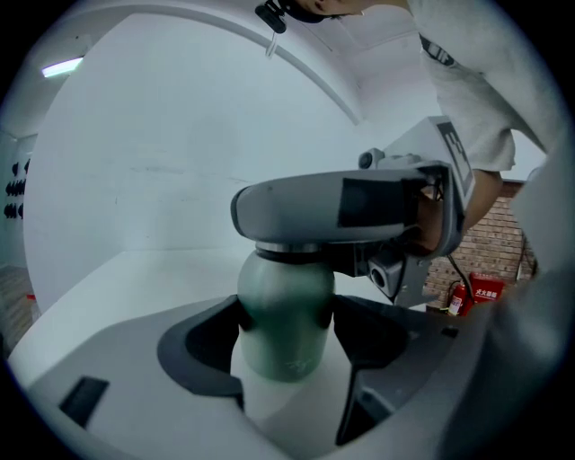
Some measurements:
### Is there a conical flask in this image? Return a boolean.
false

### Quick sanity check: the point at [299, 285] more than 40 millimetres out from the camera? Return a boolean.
true

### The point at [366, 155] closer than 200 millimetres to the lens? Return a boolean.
true

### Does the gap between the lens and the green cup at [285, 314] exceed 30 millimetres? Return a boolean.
true

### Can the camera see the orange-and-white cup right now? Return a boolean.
false

